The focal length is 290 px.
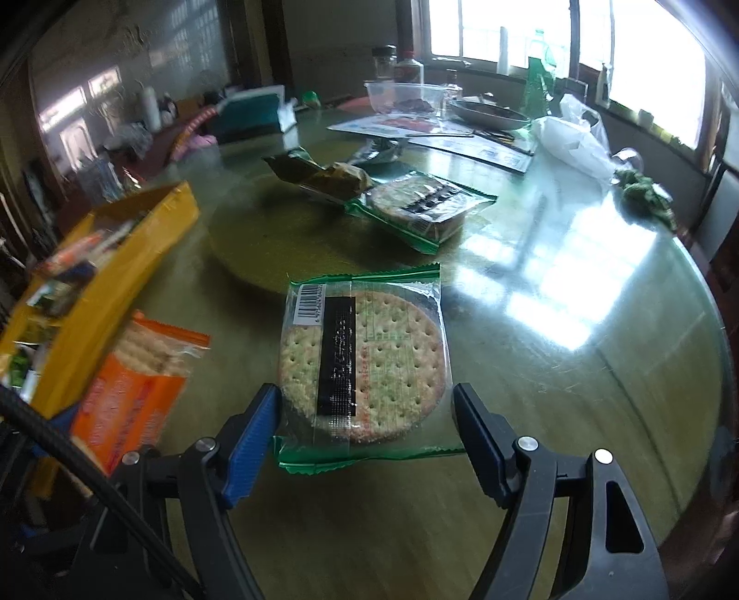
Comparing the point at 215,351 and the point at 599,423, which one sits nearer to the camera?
the point at 599,423

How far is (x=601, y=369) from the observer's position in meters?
0.144

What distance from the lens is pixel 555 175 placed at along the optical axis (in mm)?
302

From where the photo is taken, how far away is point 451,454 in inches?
3.83

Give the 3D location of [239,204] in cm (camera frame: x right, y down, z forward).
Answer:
(-13.7, -11.6, 27.2)

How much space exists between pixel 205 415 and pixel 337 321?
10.9 centimetres

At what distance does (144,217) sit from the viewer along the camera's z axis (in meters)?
0.189

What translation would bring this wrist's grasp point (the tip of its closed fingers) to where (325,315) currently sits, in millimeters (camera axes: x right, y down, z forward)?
(-20, -35, 1)

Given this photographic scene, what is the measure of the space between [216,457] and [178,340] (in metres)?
0.085

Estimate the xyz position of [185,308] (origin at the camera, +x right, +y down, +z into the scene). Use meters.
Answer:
(-0.154, -0.003, 0.209)

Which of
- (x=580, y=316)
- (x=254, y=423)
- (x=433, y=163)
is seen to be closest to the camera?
(x=254, y=423)

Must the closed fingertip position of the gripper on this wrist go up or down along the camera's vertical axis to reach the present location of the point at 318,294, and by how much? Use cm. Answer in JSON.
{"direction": "up", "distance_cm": 4.5}

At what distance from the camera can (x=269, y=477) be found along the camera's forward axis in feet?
0.416

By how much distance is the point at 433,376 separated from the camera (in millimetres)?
112

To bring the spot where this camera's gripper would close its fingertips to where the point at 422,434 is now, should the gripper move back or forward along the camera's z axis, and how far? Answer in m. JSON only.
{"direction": "back", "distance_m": 0.030}

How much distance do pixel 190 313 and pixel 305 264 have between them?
0.109 metres

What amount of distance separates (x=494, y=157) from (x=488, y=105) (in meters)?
0.356

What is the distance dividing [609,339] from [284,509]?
0.797 ft

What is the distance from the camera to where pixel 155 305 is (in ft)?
0.701

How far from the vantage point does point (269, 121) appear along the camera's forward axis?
0.405 meters

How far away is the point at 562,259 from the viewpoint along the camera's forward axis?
0.207 meters

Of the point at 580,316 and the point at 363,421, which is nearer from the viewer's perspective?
the point at 363,421

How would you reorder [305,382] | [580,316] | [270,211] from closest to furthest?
[305,382] < [580,316] < [270,211]

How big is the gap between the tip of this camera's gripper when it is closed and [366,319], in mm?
33

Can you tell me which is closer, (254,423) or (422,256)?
(254,423)

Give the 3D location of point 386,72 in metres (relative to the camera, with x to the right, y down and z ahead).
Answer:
(0.055, -0.651, 0.569)

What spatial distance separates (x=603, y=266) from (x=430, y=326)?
0.711ft
